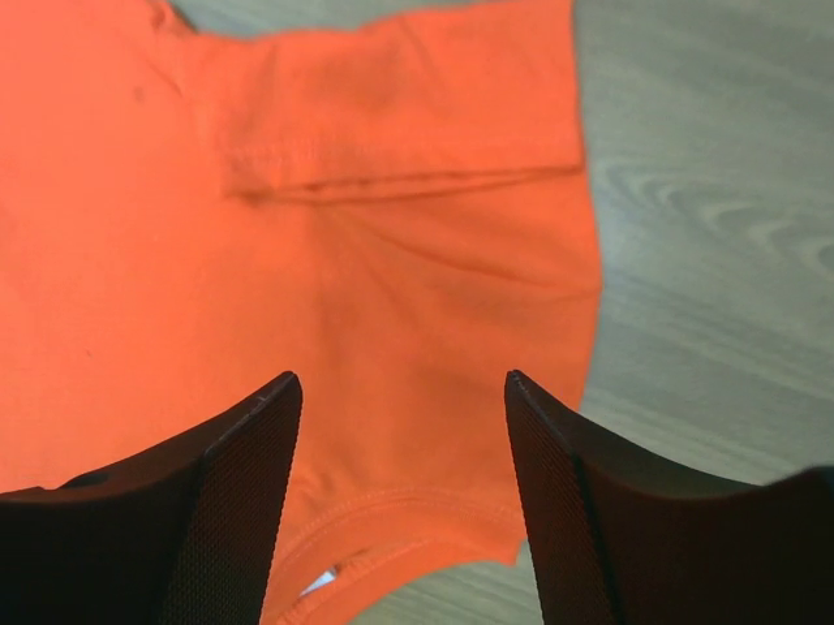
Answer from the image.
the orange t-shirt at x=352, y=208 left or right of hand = left
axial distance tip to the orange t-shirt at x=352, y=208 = 0.10 m
